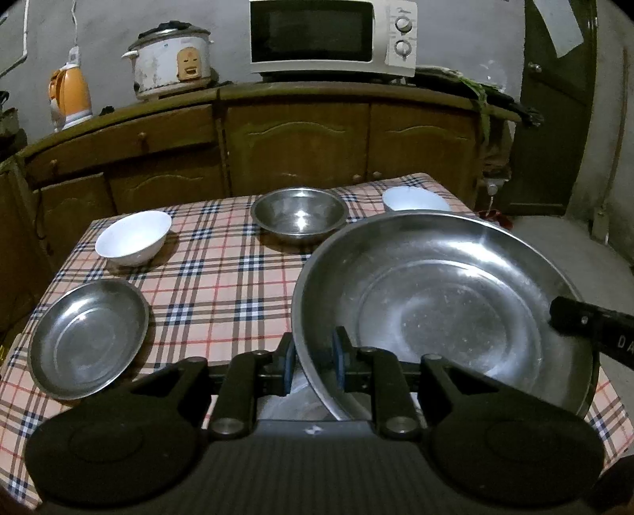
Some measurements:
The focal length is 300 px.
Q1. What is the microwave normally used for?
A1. It is used for heating or cooking food.

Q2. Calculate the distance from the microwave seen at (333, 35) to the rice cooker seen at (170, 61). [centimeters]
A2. Around 47.7 centimetres, point to point.

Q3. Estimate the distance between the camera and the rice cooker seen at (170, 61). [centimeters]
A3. That's 63.5 centimetres.

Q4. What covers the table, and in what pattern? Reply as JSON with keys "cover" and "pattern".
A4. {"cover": "tablecloth", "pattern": "checked"}

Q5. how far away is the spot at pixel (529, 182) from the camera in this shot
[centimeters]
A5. Maybe 145.5 centimetres.

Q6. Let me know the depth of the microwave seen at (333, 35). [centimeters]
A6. Approximately 60.2 centimetres.

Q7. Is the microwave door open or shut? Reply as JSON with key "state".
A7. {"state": "shut"}

